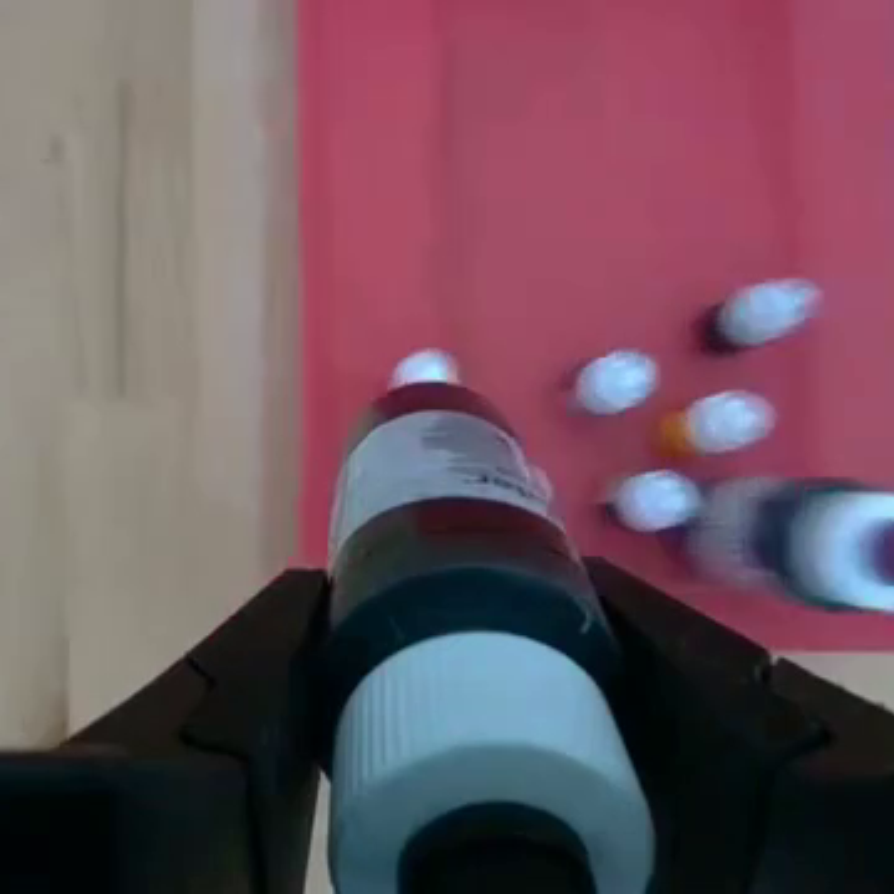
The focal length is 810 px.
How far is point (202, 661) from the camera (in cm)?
7.4
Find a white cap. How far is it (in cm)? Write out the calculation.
Location: (619, 381)
Opposite edges: (577, 382), (654, 382)
Apparent size = 654 − 577 = 77 px
Actual size ≈ 2.2 cm
Distance from the camera = focal length × actual size ÷ apparent size = 810 × 2.2 ÷ 77 = 23.1 cm
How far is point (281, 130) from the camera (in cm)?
27.7
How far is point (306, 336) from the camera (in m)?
0.275
